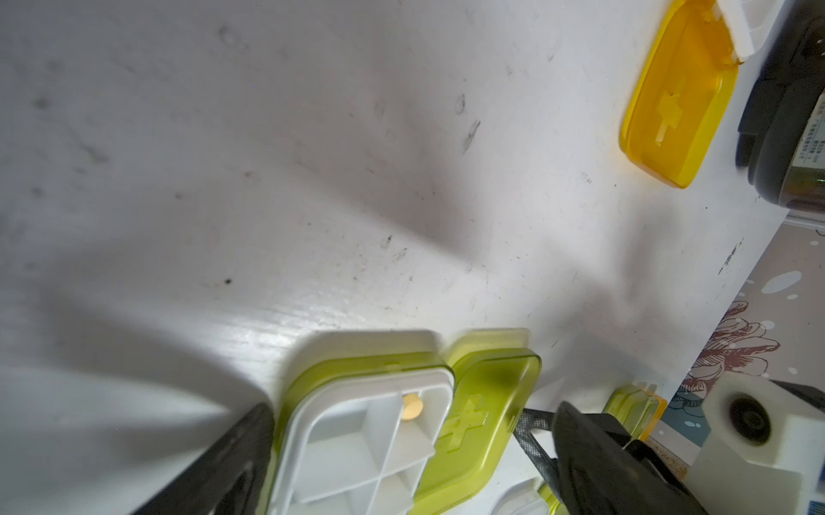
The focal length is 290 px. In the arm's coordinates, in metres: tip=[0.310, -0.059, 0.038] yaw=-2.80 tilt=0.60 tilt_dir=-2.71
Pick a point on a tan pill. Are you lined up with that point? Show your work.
Tan pill: at (413, 407)
Going straight down, the gripper lands at: (395, 393)
Gap right in the picture ≈ 0.011 m
Gap up in the picture ≈ -0.017 m
Picture right, in the arm's axes = (cos(yaw), sin(yaw)) = (cos(-2.80), sin(-2.80)) = (-0.942, -0.335)
Picture up, in the arm's axes = (-sin(yaw), cos(yaw)) = (0.335, -0.942)
Move = gap right * picture right + gap up * picture up = 0.011 * (-0.942, -0.335) + (-0.017) * (0.335, -0.942) = (-0.016, 0.012) m
New position = tip + move = (0.310, -0.059) + (-0.016, 0.012) = (0.294, -0.047) m
Distance to move = sqrt((-0.016)^2 + 0.012^2) = 0.02000 m
Lined up (within 0.02 m)? 0.02000 >= 0.02, so no
